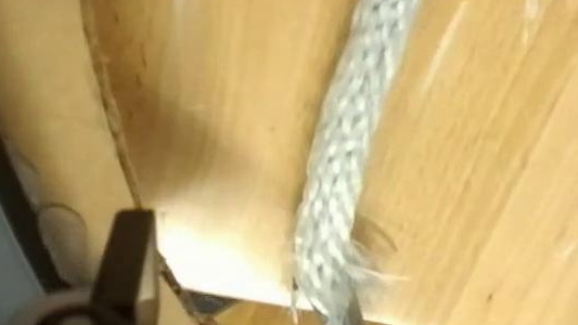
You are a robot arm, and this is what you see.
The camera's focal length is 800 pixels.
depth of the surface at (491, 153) 28 cm.
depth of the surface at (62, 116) 19 cm.
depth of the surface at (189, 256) 28 cm.
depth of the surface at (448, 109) 27 cm.
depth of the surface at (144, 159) 26 cm.
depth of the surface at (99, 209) 20 cm.
